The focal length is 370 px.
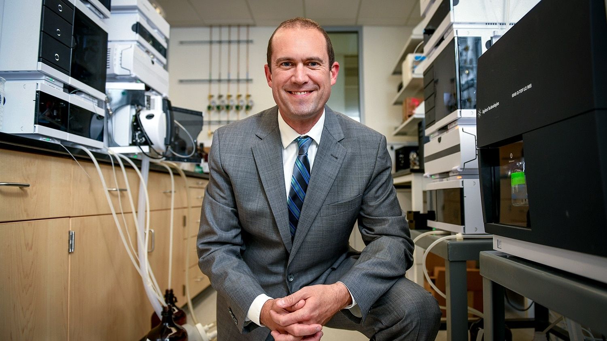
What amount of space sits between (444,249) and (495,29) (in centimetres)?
74

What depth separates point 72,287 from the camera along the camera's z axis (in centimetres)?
115

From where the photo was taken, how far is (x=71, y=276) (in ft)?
3.77

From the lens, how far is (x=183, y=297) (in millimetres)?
2053

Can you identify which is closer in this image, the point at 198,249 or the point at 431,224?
the point at 198,249

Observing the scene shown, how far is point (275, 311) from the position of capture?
2.90 feet

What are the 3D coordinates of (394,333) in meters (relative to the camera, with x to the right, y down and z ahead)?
(0.23, 0.42, 0.95)

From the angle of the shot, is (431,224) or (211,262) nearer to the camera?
(211,262)

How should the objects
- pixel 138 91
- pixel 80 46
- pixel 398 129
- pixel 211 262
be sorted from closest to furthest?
pixel 211 262
pixel 80 46
pixel 138 91
pixel 398 129

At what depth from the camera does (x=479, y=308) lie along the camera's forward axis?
6.38ft

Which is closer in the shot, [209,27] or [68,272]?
[68,272]

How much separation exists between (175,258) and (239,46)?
3014 millimetres

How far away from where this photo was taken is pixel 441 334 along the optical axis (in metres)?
1.75

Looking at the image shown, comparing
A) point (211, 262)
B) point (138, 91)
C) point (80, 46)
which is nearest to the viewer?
point (211, 262)

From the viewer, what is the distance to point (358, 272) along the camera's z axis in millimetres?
973

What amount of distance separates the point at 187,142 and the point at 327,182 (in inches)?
59.3

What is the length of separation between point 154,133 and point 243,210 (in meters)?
0.79

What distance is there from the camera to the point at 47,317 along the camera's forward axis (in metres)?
1.04

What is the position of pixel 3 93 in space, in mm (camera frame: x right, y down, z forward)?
(-895, -231, 1112)

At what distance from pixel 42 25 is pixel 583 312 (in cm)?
151

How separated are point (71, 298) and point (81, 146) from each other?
20.8 inches

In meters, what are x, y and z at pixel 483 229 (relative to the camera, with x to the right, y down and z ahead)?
(0.56, 0.18, 1.15)

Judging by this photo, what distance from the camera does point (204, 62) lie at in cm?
434
